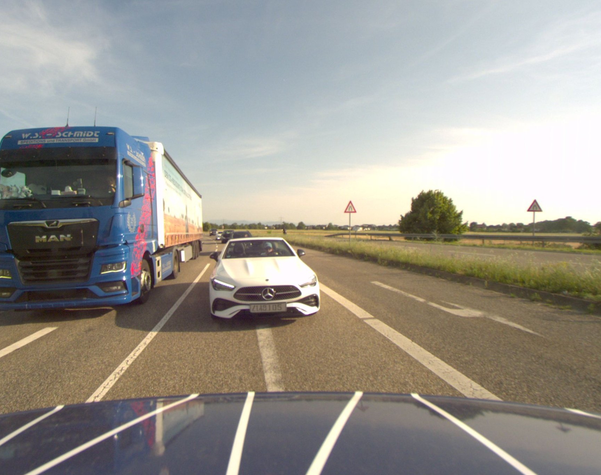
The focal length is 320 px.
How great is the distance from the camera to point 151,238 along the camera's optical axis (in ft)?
23.9

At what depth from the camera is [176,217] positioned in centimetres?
1043

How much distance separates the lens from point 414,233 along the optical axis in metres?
35.6

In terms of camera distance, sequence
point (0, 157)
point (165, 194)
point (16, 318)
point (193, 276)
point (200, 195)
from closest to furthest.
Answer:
point (0, 157) < point (16, 318) < point (165, 194) < point (193, 276) < point (200, 195)

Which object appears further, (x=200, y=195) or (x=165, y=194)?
(x=200, y=195)

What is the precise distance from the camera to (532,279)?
7.96 metres

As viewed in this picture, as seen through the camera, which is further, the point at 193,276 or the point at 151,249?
the point at 193,276

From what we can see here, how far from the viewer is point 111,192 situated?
5947mm

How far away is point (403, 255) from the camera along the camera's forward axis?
43.1 feet

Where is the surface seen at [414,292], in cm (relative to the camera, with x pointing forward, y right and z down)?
(834, 270, 134)

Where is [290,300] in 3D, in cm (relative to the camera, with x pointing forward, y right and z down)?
(492, -19, 97)

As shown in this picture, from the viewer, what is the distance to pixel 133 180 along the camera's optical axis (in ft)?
18.3

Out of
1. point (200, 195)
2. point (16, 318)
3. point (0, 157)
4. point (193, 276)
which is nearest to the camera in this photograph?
point (0, 157)

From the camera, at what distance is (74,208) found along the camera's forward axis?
4971mm

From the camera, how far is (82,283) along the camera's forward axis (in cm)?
505

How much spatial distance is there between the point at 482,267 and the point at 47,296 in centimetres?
1057

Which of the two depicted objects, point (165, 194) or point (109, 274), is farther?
point (165, 194)

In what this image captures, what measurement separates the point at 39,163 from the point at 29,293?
2314 mm

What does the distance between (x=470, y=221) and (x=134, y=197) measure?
35.9m

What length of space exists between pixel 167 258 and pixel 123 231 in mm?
4293

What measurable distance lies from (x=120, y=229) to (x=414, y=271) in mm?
9206

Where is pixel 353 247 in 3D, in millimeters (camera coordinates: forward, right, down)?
(17362, 2637, 539)

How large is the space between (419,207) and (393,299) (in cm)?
3038
